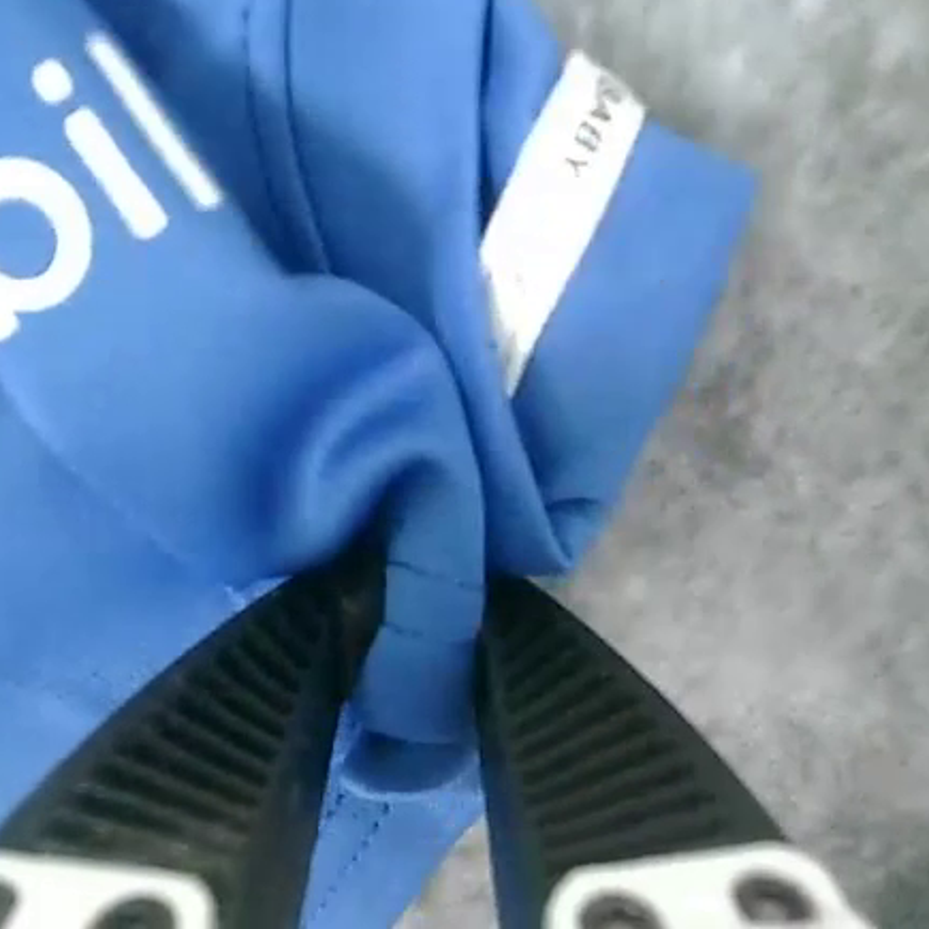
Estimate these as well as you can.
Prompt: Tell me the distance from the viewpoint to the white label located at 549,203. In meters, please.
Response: around 0.116 m

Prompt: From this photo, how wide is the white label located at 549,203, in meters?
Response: around 0.012 m

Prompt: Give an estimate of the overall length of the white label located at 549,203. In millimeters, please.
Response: around 34 mm

